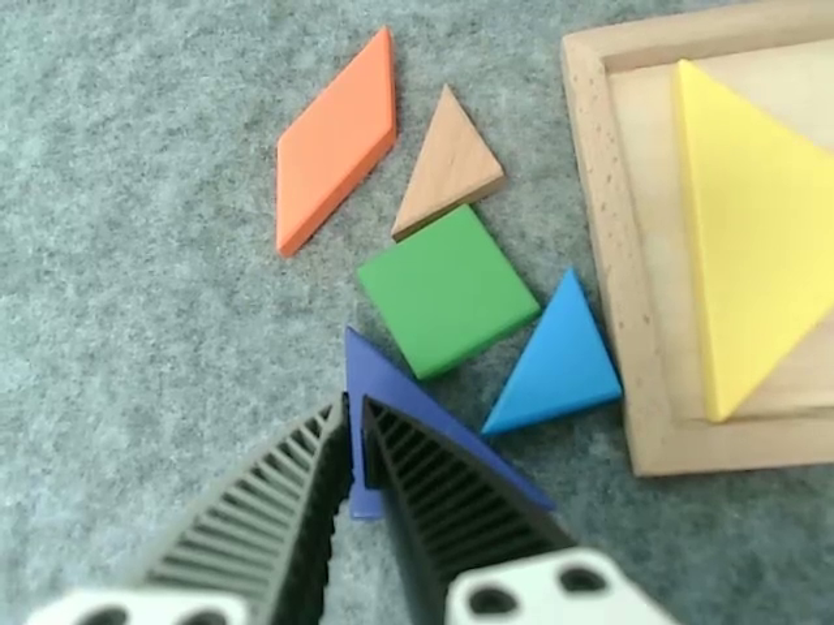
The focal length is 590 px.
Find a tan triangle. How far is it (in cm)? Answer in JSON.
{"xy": [446, 168], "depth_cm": 16.2}
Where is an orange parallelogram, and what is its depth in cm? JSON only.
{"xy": [335, 138], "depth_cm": 17.2}
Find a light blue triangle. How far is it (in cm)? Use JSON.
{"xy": [559, 363], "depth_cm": 13.7}
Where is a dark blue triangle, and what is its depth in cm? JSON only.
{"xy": [375, 374], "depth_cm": 14.3}
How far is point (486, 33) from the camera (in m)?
0.175
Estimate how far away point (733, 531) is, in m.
0.137
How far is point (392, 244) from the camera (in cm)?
16.6
